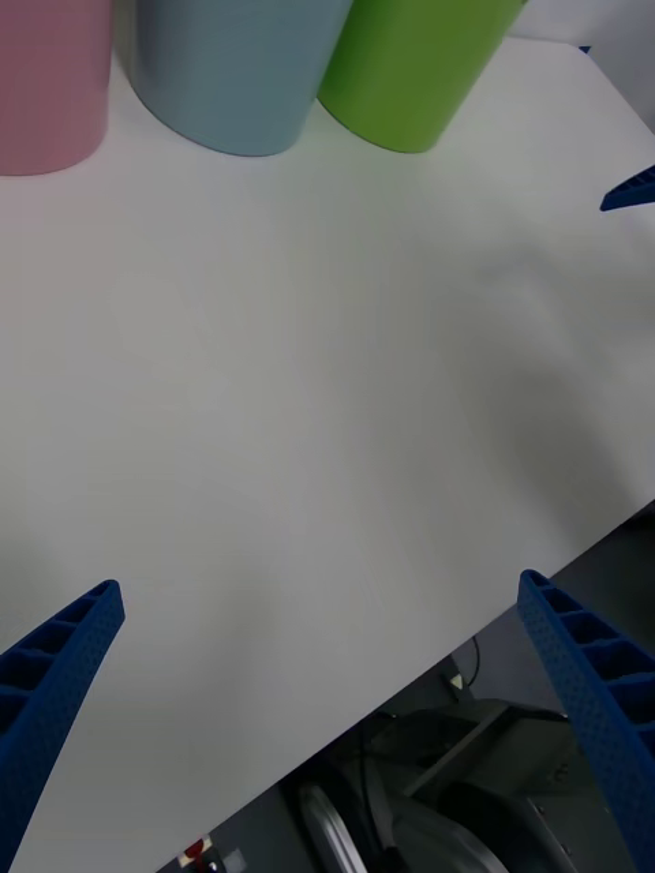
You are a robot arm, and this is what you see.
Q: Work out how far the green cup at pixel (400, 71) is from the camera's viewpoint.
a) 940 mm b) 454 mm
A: b
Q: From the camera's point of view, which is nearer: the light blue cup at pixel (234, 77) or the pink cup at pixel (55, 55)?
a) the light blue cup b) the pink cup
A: b
